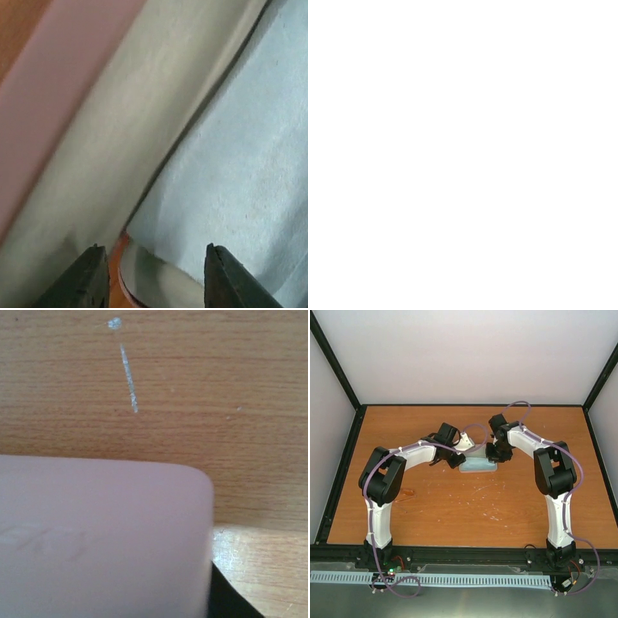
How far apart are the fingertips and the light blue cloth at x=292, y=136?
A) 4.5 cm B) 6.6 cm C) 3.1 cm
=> B
